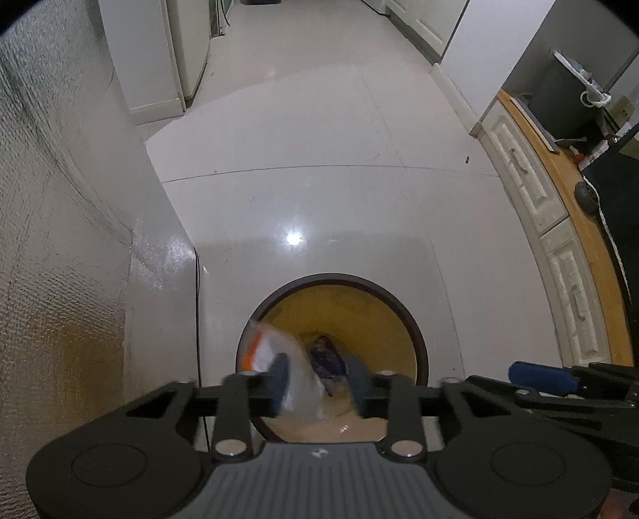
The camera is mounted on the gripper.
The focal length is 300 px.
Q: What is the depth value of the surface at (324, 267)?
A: about 0.675 m
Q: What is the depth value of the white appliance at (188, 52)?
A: about 0.644 m
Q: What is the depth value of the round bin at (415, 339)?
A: about 0.380 m
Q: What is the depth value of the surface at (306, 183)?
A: about 0.745 m
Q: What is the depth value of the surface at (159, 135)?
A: about 0.750 m
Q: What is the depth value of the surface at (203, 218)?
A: about 0.676 m
